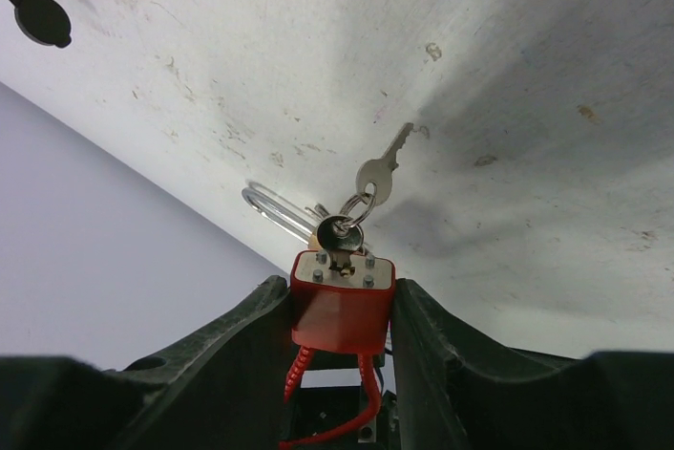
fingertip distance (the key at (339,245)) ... 1.7 cm
